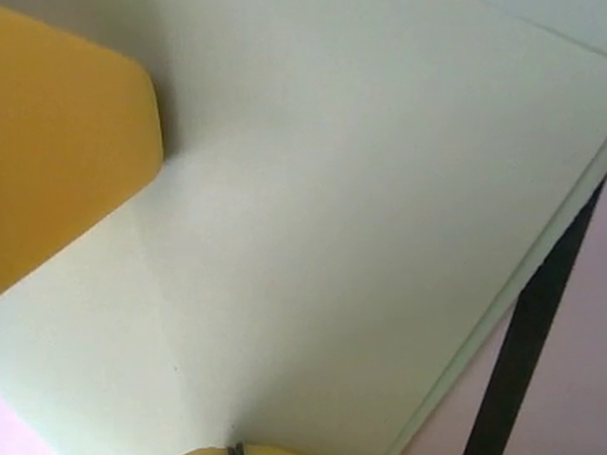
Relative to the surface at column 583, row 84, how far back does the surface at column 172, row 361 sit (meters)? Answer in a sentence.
Relative to the camera, the surface at column 172, row 361 is deeper than the surface at column 583, row 84 by 0.028 m.
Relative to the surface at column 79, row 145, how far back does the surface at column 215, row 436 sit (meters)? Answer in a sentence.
Relative to the camera, the surface at column 215, row 436 is deeper than the surface at column 79, row 145 by 0.022 m.
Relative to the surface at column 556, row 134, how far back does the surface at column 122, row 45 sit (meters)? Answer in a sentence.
Relative to the camera, the surface at column 122, row 45 is deeper than the surface at column 556, row 134 by 0.021 m.
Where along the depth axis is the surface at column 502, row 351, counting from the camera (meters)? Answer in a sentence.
From the lens, the surface at column 502, row 351 is about 0.075 m away.
